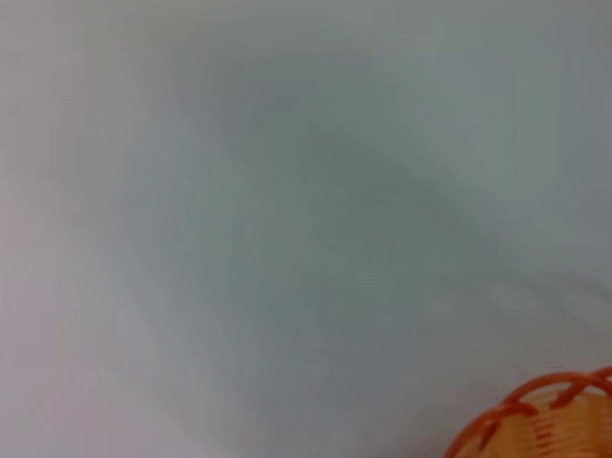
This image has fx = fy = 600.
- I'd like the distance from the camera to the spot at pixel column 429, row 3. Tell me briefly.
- Close to 29.1 centimetres.
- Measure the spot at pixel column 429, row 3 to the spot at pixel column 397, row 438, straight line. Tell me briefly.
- About 20.0 centimetres, straight-line.
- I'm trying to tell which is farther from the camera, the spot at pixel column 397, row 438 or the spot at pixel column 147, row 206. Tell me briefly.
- The spot at pixel column 147, row 206 is further away.
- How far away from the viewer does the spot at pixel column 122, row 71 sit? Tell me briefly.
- Around 26.6 centimetres.
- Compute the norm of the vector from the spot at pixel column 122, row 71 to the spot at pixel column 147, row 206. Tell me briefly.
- Roughly 6.8 centimetres in a straight line.
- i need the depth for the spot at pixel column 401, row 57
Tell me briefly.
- That's 27.6 centimetres.
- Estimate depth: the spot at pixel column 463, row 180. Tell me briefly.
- Estimated at 25.0 centimetres.
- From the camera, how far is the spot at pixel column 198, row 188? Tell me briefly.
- Roughly 24.3 centimetres.
